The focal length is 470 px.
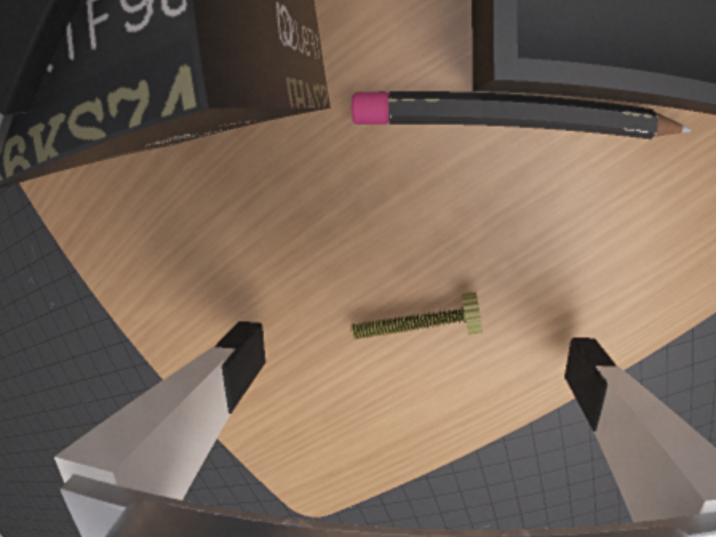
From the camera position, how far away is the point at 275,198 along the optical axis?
162 mm

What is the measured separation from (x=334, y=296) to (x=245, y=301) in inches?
1.39

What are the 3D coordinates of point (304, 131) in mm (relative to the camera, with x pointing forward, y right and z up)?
(153, -18, 46)

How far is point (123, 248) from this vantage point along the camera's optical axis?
0.583 feet

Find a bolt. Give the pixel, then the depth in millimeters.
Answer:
[421,322], 160 millimeters

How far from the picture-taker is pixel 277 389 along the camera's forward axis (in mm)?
188

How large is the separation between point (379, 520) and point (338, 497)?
25 mm

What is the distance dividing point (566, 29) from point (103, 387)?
0.247m

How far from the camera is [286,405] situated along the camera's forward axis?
190mm

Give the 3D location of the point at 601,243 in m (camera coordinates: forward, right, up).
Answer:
(0.150, 0.085, 0.010)

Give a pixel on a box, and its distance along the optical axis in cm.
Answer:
(154, 42), 6.2 cm

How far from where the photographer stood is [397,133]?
0.489 feet

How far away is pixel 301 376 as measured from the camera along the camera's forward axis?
0.184 metres

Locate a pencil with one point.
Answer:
[510,112]

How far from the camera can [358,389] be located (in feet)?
0.599

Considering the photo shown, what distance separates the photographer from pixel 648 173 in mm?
139
